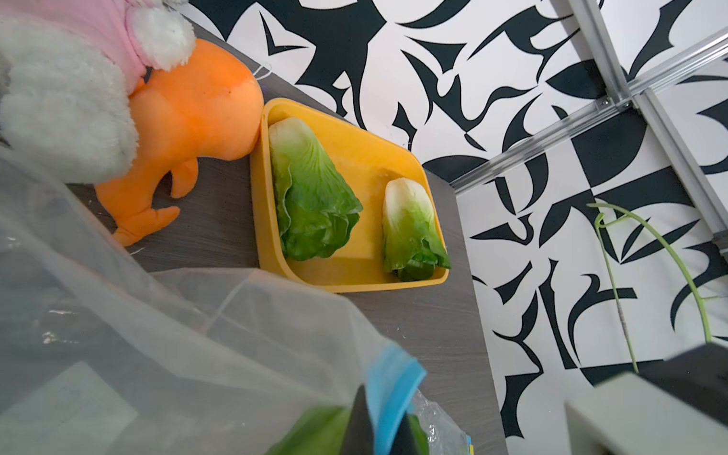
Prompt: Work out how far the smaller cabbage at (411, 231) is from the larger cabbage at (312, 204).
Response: 20.7 centimetres

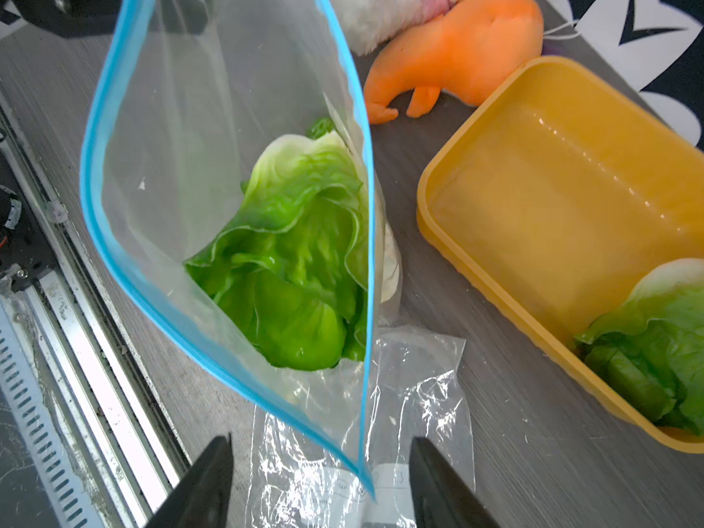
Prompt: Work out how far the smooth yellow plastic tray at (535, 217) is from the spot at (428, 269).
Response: 14.0 centimetres

